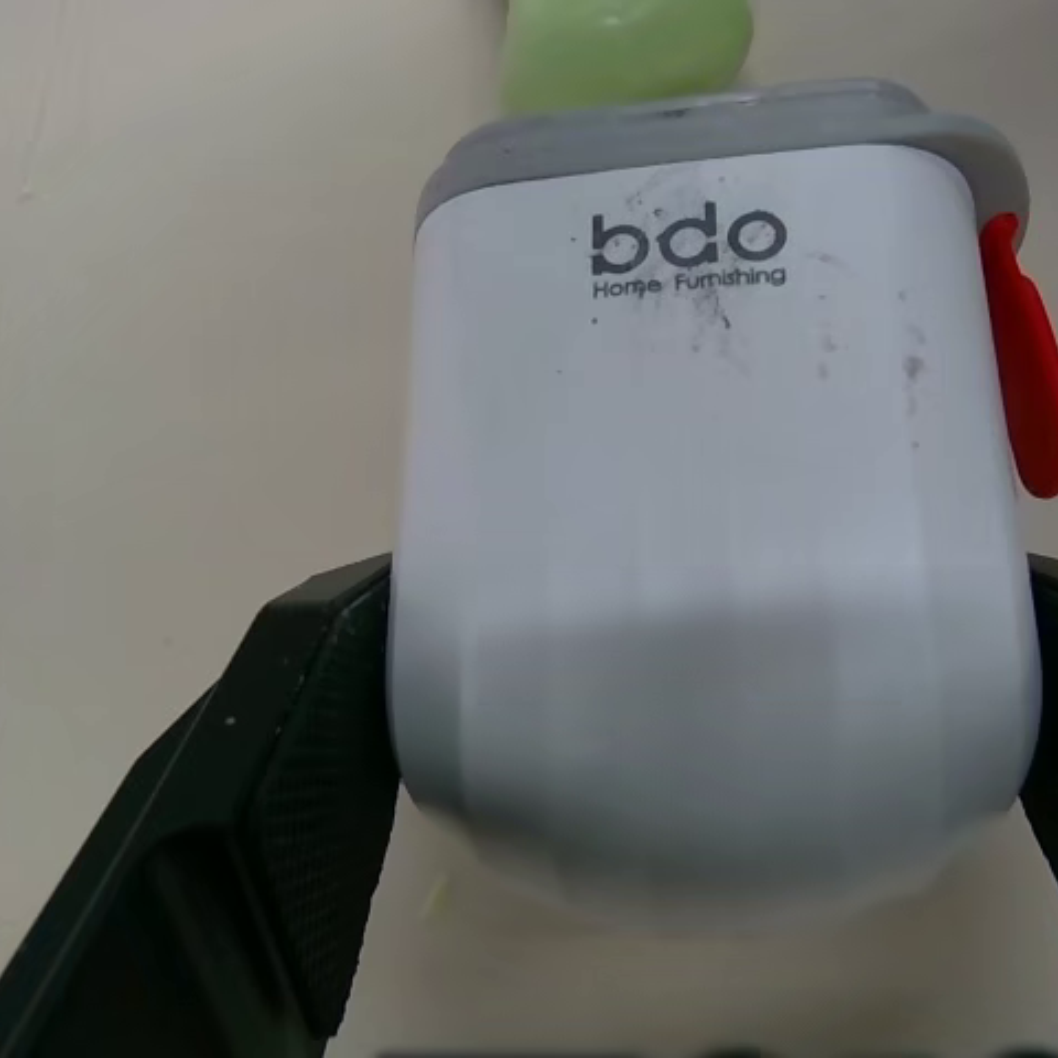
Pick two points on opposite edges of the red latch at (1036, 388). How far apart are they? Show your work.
Real size ≈ 3.4 cm
Endpoints: (1005, 215), (1056, 495)
Size in pixels = √((1056 − 1005)² + (495 − 215)²) = 285 px
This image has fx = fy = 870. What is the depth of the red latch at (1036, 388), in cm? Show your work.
Depth = focal length × real size / size in pixels = 870 × 3.4 / 285 = 10.4 cm
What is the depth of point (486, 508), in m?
0.080
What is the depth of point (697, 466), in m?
0.079
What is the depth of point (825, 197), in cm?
8.6
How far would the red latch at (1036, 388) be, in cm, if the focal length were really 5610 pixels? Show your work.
Depth = focal length × real size / size in pixels = 5610 × 3.4 / 285 = 66.9 cm
